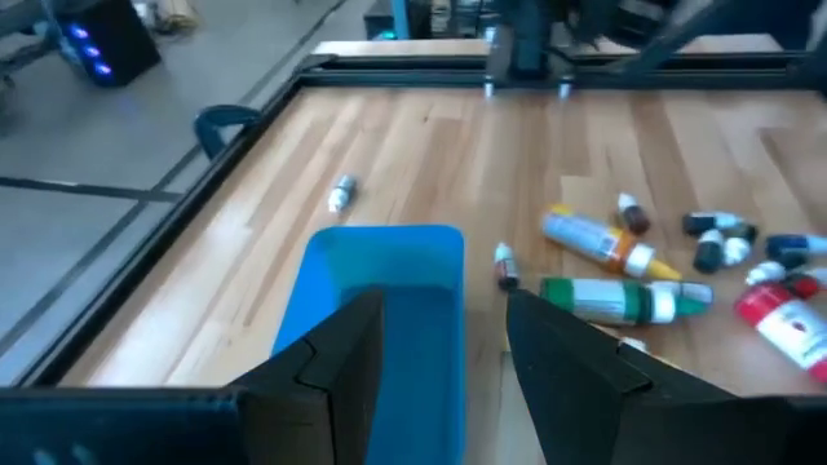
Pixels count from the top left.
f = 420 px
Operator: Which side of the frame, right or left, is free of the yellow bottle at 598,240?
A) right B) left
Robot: B)
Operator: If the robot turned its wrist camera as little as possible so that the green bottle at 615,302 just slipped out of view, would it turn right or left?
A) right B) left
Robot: B)
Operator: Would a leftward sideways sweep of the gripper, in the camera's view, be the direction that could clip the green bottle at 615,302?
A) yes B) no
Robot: B)
